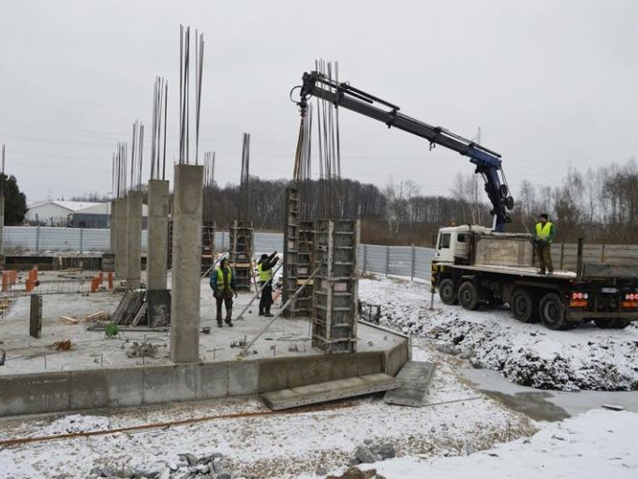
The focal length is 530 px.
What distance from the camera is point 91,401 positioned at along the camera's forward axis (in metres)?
7.75

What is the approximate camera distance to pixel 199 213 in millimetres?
8462

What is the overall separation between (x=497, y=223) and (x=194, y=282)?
13742mm

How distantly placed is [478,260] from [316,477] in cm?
1215

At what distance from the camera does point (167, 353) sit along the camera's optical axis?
9.11 m

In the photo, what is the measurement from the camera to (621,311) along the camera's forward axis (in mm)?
13505

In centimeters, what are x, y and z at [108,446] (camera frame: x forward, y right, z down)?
(671, -268, 263)

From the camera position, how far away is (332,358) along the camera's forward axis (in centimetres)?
939

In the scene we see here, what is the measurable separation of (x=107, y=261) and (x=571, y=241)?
2246cm

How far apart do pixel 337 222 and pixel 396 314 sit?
892cm

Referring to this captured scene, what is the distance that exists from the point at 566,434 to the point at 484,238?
976cm

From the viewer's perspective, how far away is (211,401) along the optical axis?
8.40 meters

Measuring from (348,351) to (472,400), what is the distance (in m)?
2.32

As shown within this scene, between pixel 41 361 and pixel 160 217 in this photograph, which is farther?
pixel 160 217

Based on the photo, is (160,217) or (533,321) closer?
(160,217)

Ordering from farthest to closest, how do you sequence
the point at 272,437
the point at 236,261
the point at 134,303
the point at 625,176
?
the point at 625,176
the point at 236,261
the point at 134,303
the point at 272,437

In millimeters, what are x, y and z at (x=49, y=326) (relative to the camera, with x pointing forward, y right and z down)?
(11252, -5737, 1853)

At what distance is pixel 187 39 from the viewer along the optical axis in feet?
32.0

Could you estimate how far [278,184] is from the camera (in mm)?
70212

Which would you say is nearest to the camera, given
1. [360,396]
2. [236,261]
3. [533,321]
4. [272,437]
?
[272,437]

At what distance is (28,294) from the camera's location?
51.4 ft

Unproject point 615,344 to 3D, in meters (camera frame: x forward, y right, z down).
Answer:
(12.27, 6.90, 2.45)
